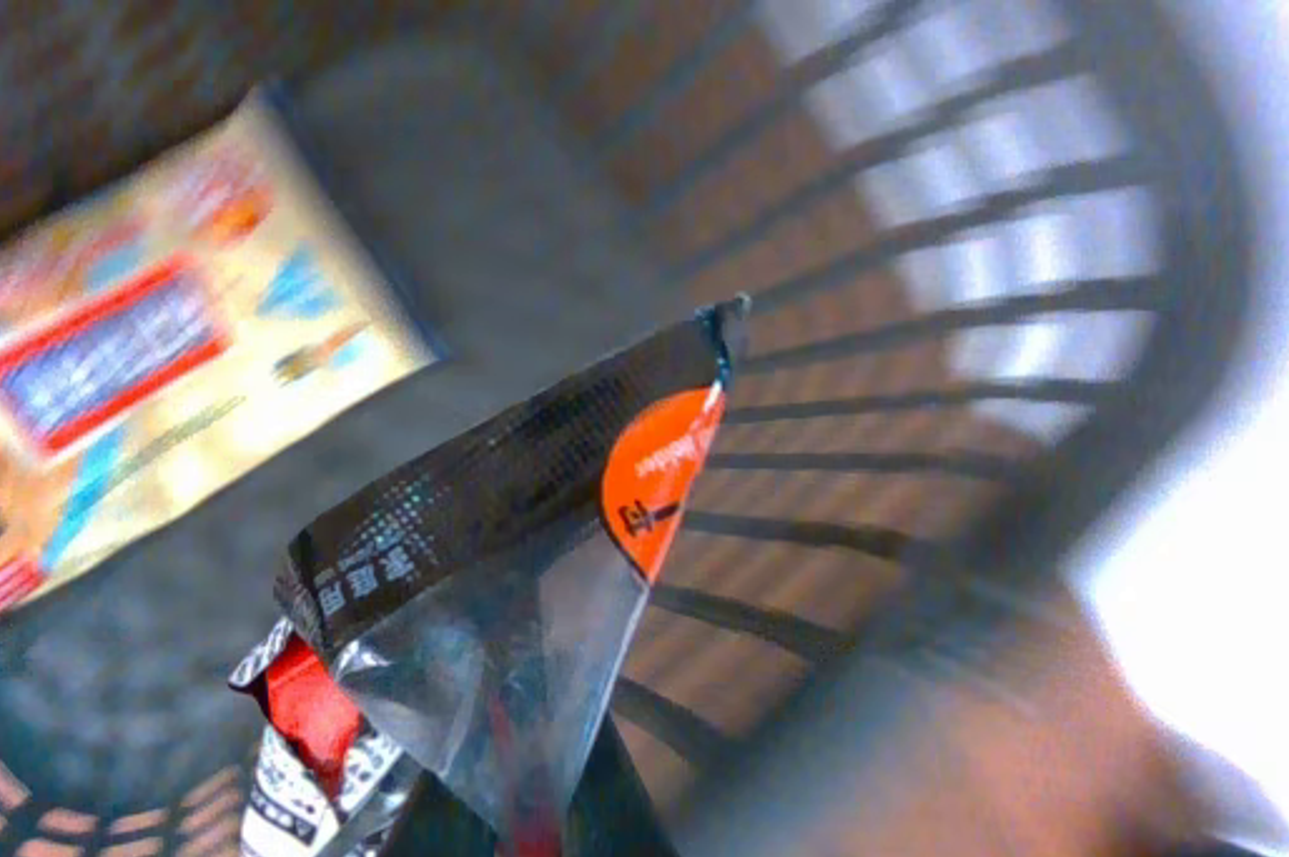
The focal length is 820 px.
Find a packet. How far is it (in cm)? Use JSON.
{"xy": [28, 409], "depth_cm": 27.3}
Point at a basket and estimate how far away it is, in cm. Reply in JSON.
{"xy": [926, 166], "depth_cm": 27.8}
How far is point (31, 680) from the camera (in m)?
0.296
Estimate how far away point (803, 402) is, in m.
0.342
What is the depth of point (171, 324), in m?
0.289
